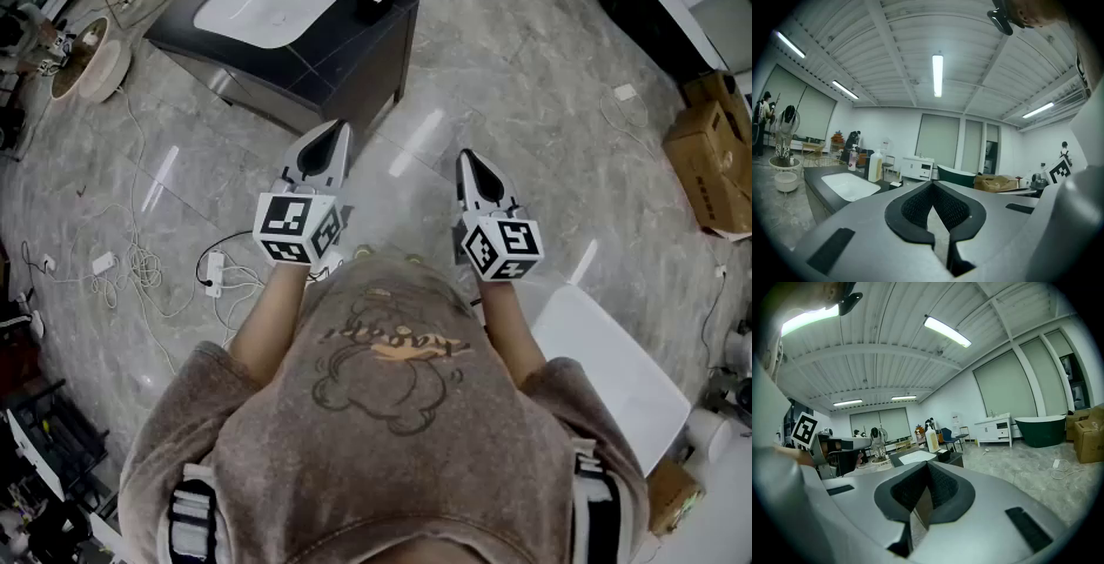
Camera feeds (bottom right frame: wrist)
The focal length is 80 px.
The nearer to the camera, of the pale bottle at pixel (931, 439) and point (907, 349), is the pale bottle at pixel (931, 439).
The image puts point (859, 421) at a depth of 3.8 meters.
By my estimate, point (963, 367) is 2.6 meters from the camera.
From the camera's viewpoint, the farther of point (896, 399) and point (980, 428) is point (896, 399).
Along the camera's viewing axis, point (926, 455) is 0.8 meters out.
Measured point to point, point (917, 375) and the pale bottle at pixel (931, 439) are 2.8 meters apart.
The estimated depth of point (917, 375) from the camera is 2.8 meters.
